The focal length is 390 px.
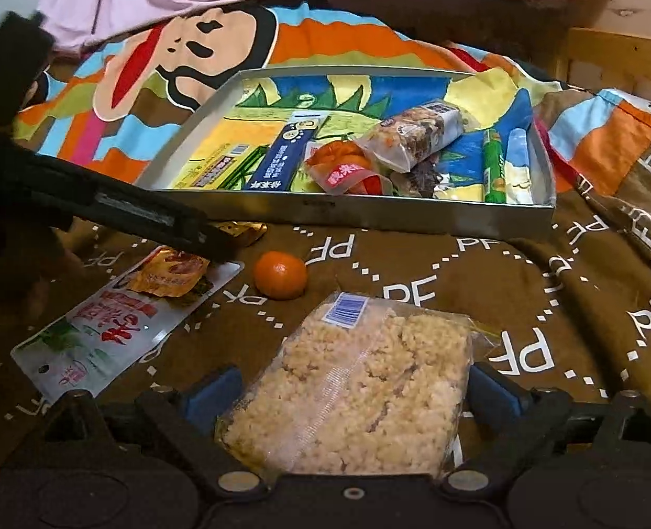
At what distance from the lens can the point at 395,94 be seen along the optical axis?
43.7 cm

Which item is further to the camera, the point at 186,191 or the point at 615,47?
the point at 615,47

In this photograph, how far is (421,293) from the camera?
22.1 centimetres

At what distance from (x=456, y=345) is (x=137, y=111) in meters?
0.456

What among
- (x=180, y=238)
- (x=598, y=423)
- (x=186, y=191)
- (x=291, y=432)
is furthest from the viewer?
(x=186, y=191)

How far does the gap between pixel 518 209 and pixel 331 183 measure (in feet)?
0.415

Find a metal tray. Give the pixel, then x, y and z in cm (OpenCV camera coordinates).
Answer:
(350, 214), at (1.7, -3.6, 28.0)

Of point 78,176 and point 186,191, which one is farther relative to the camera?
point 186,191

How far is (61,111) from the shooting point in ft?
1.547

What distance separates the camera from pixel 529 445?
0.062 metres

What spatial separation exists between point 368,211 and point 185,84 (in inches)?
13.86

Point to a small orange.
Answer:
(280,274)

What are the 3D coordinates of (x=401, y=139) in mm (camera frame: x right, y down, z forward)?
(59, -98, 292)

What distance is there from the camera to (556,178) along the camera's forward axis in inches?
11.43

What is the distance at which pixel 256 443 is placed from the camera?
107mm

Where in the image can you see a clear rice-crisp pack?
[361,384]

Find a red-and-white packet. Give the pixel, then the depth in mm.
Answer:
(124,326), 206 mm

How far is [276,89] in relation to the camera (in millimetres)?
478

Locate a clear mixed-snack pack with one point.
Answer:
[413,133]

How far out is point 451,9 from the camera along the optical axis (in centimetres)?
59.2

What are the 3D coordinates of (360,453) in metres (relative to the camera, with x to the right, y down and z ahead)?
(0.009, 0.053, 0.101)

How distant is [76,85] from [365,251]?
573mm
